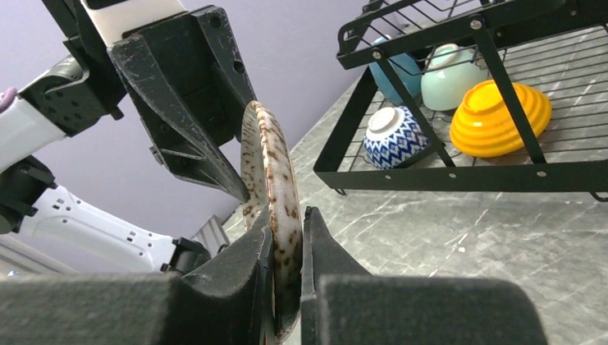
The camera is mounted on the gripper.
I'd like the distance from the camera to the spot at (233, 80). 24.3 cm.
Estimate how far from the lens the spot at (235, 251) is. 9.4 cm.
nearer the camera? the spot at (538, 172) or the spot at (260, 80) The spot at (538, 172).
